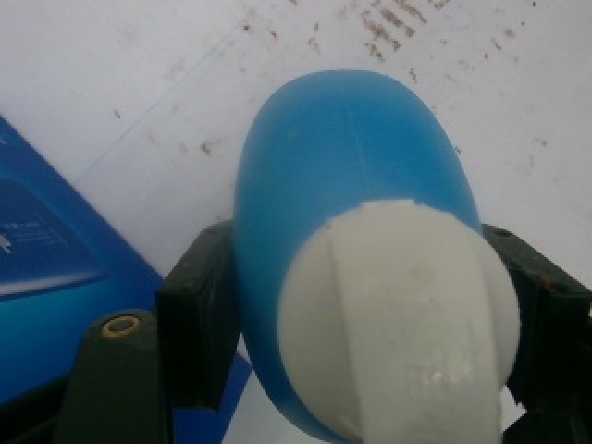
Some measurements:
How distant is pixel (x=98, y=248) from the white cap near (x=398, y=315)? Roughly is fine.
The distance of the white cap near (x=398, y=315) from pixel (x=98, y=248) is about 0.20 m.

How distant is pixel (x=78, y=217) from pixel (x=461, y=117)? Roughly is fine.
The distance of pixel (x=461, y=117) from pixel (x=78, y=217) is about 0.23 m.

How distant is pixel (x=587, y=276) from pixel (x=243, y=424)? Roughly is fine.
The distance of pixel (x=243, y=424) from pixel (x=587, y=276) is about 0.24 m.

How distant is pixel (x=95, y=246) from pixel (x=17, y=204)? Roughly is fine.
The distance of pixel (x=17, y=204) from pixel (x=95, y=246) is about 0.04 m.

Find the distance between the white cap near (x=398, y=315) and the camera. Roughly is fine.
From the look of it, the white cap near (x=398, y=315) is 0.05 m from the camera.

